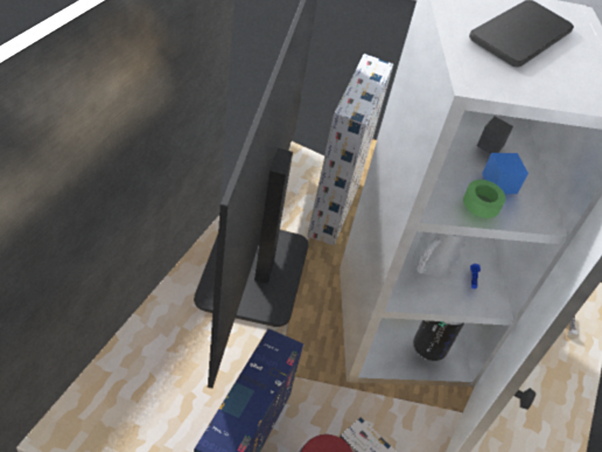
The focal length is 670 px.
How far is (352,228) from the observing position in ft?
3.86

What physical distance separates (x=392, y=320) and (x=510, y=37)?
58.4cm

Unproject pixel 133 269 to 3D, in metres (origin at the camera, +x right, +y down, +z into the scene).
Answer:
(-0.352, 0.093, 1.469)

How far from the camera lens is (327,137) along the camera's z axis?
112.60 inches

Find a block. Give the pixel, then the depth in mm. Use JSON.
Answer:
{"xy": [495, 136], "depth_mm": 912}

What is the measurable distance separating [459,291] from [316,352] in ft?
0.92

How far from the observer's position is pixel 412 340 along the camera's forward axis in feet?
3.82

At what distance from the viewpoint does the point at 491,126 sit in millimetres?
916

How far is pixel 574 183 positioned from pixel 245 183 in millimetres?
422

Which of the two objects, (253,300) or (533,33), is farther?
(253,300)

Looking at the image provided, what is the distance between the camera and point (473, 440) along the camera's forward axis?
84.8 cm

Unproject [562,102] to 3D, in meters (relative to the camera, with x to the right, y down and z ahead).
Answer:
(0.284, -0.135, 0.702)

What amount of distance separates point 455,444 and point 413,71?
53.6 centimetres

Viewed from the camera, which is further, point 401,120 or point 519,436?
point 519,436

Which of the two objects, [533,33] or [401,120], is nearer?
[533,33]

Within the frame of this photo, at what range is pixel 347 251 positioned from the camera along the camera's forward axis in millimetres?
1212

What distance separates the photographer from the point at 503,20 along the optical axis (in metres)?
0.78

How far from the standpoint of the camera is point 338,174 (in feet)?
3.88
